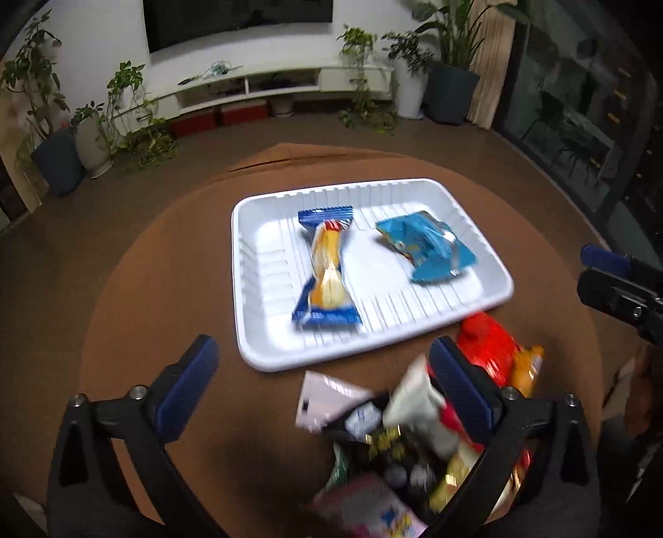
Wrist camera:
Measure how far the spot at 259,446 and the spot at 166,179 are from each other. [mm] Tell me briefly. Around 1559 mm.
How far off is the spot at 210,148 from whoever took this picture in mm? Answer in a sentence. I'd say 1464 mm.
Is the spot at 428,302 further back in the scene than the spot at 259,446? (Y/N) Y.
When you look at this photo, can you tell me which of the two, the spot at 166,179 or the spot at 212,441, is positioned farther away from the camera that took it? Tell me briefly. the spot at 166,179
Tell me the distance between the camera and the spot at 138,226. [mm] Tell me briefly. Approximately 1064 mm.
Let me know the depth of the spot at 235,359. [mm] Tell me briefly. 259 mm from the camera.
